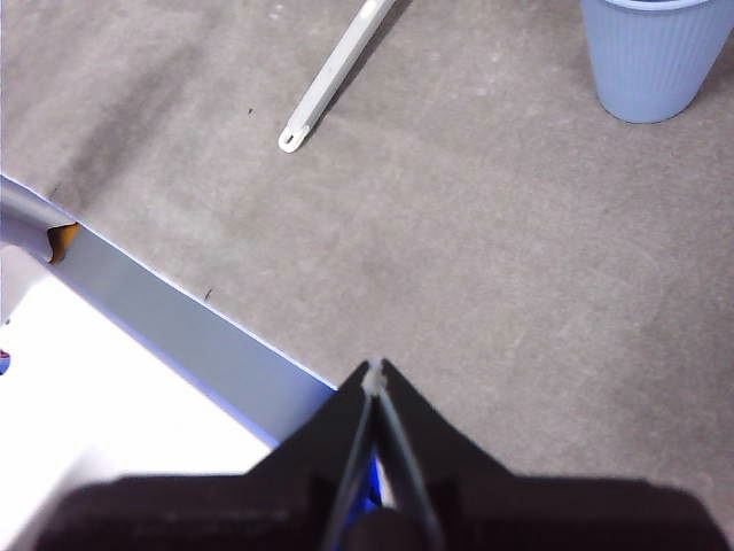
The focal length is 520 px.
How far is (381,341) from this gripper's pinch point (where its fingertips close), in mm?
194

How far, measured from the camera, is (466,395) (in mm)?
299

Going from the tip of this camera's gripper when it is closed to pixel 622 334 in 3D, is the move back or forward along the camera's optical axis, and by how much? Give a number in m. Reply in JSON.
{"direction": "forward", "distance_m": 0.146}

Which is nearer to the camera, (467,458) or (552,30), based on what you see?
(467,458)

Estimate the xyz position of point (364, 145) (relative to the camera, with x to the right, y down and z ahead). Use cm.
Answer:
(-0.9, -9.4, 37.9)

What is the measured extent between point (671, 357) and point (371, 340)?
0.167m

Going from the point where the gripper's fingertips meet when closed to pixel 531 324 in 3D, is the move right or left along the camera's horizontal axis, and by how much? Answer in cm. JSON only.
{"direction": "right", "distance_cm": 9.0}

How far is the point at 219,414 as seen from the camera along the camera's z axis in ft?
1.172

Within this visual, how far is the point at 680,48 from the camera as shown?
0.772ft

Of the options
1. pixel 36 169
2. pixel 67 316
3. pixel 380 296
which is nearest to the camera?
pixel 380 296

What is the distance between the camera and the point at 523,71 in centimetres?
35.1

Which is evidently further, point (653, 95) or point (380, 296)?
point (380, 296)

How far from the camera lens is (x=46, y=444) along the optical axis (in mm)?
397

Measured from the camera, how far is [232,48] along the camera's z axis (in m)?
0.463

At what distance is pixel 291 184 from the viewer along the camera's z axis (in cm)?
39.2

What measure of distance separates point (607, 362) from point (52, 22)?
671 mm

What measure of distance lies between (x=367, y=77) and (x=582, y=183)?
18.3 cm

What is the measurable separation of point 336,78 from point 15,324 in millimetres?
345

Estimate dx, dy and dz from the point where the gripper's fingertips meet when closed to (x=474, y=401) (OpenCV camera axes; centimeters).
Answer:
(5.6, 4.7, 16.2)

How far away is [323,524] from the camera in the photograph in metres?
0.068

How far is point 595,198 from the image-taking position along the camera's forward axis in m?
0.307

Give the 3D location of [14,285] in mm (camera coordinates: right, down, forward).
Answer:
(-325, 10, 466)

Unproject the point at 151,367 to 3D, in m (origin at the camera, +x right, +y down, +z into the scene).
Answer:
(-0.167, 0.070, 0.388)

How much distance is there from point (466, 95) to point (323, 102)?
0.108 metres

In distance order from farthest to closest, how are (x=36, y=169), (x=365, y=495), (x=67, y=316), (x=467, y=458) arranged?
(x=36, y=169)
(x=67, y=316)
(x=365, y=495)
(x=467, y=458)

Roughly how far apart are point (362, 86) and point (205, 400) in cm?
25.9

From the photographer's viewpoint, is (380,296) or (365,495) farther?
(380,296)
